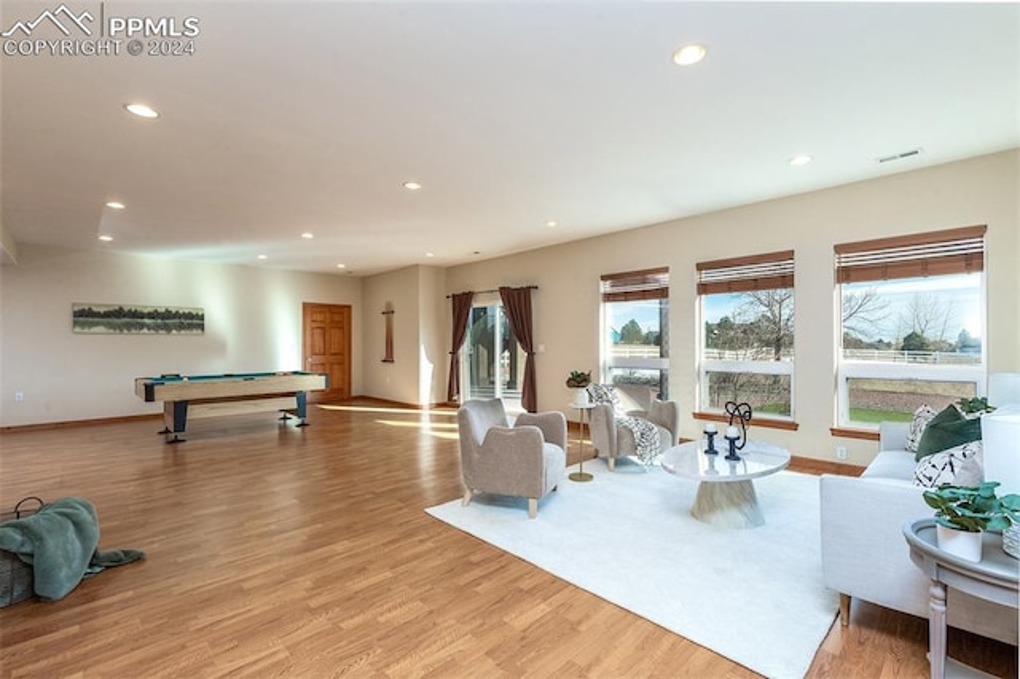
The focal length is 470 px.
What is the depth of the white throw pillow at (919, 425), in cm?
348.0
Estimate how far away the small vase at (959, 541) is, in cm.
153.9
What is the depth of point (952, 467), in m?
2.135
